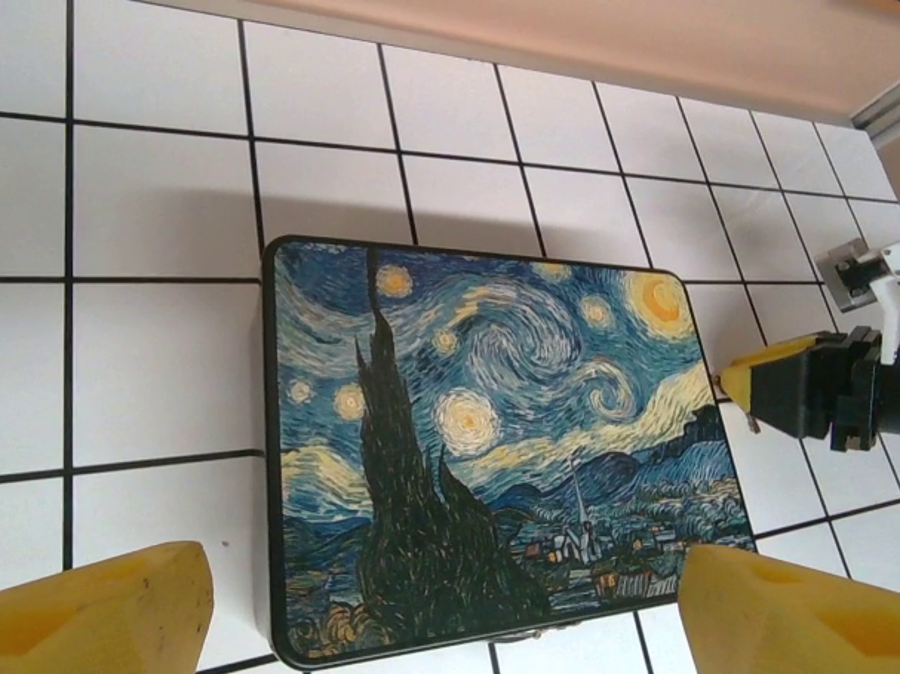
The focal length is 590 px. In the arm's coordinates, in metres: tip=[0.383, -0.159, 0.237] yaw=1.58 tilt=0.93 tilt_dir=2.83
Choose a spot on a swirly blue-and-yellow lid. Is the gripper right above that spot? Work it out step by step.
Swirly blue-and-yellow lid: pixel (487, 445)
Where the gripper would land: (293, 592)
Offset right in the image: about 0.080 m
Offset up in the image: about 0.062 m
Image right, in the arm's axes = (cos(yaw), sin(yaw)) = (cos(1.58), sin(1.58)) = (-0.009, 1.000)
Image up, in the arm's axes = (-sin(yaw), cos(yaw)) = (-1.000, -0.009)
Move = offset right * image right + offset up * image up = 0.080 * (-0.009, 1.000) + 0.062 * (-1.000, -0.009) = (-0.063, 0.079) m
Goal = tip + move = (0.383, -0.159) + (-0.063, 0.079) = (0.320, -0.080) m
Distance to move = sqrt((-0.063)^2 + 0.079^2) = 0.101 m
Lined up (within 0.02 m)? 0.101 >= 0.02, so no
